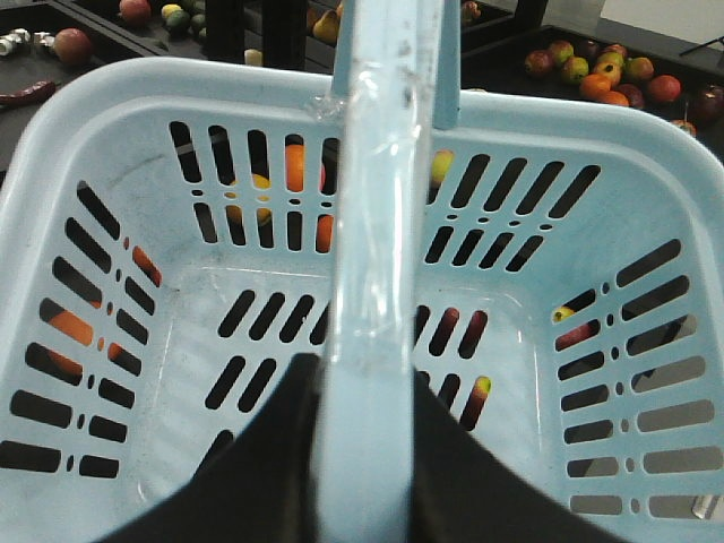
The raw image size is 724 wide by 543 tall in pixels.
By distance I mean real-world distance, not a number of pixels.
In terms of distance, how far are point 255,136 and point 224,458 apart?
209 millimetres

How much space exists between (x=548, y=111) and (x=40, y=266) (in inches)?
8.05

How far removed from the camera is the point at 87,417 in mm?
256

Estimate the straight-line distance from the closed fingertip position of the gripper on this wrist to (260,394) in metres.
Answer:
0.210

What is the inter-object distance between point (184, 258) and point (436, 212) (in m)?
0.155

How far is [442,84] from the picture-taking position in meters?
0.183

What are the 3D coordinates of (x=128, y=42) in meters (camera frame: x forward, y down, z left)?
(1.276, -0.459, 0.496)

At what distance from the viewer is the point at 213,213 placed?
31.1 centimetres

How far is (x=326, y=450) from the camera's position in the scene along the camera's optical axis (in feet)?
0.249

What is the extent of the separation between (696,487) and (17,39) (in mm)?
1566

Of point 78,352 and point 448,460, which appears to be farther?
point 78,352

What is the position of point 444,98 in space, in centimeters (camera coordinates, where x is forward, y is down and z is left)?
(19.6, -5.1, -3.4)

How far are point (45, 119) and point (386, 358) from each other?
0.189 metres

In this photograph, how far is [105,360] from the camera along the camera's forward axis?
0.273 metres

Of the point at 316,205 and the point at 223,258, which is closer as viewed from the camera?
the point at 316,205

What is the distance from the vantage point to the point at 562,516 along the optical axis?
2.47 inches

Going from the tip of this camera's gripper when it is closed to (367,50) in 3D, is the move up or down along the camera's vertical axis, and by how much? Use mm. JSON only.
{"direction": "up", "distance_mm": 66}

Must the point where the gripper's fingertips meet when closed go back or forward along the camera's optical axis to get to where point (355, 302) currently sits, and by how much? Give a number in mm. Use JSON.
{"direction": "back", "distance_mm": 32}

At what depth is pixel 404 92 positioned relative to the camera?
99 mm

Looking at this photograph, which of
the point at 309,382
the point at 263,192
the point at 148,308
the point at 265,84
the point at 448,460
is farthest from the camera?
the point at 148,308

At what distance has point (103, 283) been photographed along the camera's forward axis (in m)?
0.264

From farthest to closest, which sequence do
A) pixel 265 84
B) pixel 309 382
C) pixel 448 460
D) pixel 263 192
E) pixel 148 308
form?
pixel 148 308 → pixel 263 192 → pixel 265 84 → pixel 309 382 → pixel 448 460

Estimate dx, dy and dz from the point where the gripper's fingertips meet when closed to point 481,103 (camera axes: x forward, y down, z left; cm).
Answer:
(10.5, -8.7, -5.4)

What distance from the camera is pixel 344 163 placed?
9.7 centimetres

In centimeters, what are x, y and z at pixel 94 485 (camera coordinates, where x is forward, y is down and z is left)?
(26.0, 11.1, 11.7)

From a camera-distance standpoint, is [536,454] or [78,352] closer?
[78,352]

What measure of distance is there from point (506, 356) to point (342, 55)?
24.7cm
